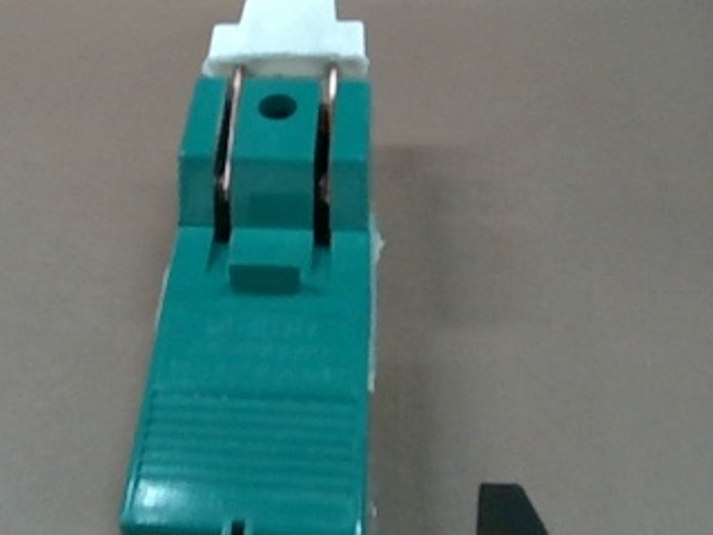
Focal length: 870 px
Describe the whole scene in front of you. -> A green switch with a ribbed lower cover, two metal blades in slots and a white end piece sits left of centre on a plain grey-brown surface. The surface around it is mostly empty, with a soft shadow to the right of the switch. A small dark shape, probably part of the gripper, pokes in at the bottom edge.
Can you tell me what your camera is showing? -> A green plastic electrical knife switch with two copper-coloured blades and a white handle at its top lies on a plain grey-brown surface.
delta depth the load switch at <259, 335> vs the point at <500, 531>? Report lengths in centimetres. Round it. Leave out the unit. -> 3
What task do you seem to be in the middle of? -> Approaching or inspecting a switch
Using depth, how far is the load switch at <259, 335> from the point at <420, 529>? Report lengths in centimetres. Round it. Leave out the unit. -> 5
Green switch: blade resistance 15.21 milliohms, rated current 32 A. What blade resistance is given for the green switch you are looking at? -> 15.21 milliohms
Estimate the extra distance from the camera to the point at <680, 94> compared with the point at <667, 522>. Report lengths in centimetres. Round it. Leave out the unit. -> 9
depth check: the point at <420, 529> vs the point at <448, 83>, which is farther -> point at <448, 83>
